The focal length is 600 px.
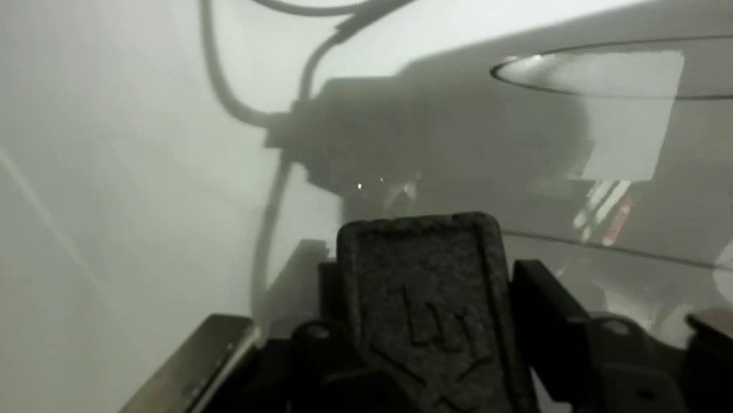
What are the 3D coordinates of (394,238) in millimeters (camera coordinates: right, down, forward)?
(8, 9, 170)

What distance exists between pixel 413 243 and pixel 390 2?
9.65 inches

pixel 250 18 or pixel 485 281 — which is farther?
pixel 250 18

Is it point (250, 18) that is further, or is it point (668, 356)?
point (250, 18)

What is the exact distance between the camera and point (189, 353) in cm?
10.9

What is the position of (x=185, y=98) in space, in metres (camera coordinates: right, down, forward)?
(-0.116, -0.069, 0.380)

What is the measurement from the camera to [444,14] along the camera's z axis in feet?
1.164

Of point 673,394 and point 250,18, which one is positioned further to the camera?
point 250,18

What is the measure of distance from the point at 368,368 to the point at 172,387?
0.111 feet

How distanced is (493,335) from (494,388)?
0.047ft

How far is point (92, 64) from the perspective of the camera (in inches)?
16.76

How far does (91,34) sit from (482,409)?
41.9cm

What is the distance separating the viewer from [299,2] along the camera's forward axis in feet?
1.301

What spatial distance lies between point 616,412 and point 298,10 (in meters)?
0.348

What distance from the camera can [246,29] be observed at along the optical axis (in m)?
0.395

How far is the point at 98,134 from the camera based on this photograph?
0.395m

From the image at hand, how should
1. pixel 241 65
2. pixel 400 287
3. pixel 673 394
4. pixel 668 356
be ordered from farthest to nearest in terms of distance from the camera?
pixel 241 65, pixel 400 287, pixel 668 356, pixel 673 394

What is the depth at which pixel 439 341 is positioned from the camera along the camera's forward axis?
153 mm

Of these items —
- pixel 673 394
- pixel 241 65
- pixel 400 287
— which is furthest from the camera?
pixel 241 65

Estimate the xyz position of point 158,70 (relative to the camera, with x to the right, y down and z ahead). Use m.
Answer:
(-0.141, -0.091, 0.399)

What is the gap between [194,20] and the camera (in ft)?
1.363

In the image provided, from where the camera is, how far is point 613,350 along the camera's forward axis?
0.119 meters

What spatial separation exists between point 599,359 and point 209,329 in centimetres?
7.5
